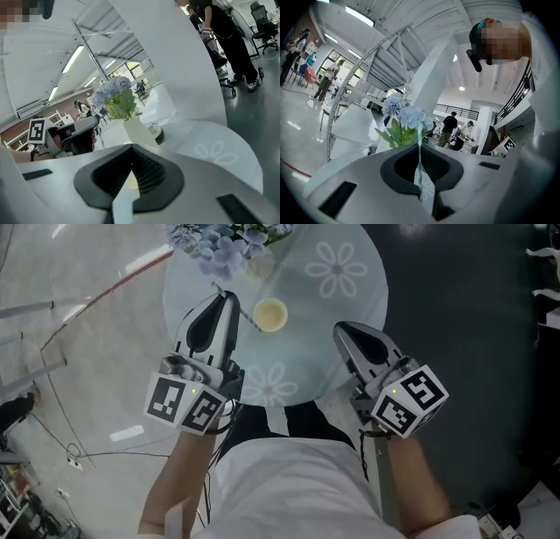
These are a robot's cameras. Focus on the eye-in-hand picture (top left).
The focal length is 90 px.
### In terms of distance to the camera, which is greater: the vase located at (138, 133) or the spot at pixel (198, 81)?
the spot at pixel (198, 81)

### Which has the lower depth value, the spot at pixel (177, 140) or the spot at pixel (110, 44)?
the spot at pixel (177, 140)

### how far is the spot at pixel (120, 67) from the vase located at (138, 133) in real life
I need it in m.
~3.836 m

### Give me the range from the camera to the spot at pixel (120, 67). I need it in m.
~3.496 m

